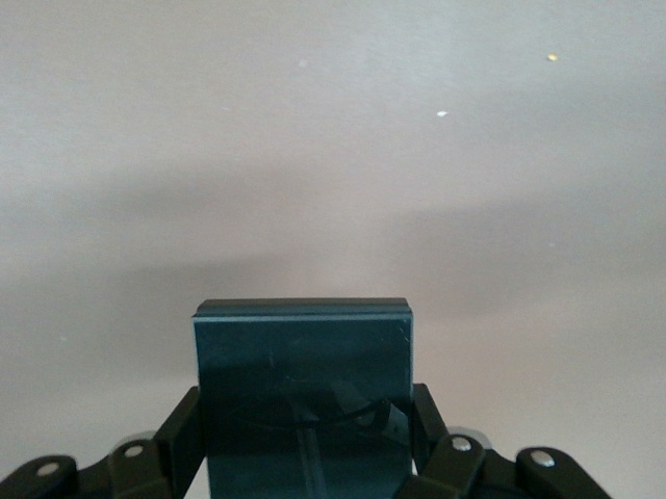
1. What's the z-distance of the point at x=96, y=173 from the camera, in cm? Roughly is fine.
26
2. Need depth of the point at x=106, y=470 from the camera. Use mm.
108
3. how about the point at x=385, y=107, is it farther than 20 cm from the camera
yep
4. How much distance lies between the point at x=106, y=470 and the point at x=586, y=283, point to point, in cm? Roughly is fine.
35
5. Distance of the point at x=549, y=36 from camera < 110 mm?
nope
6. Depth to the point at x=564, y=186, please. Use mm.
299
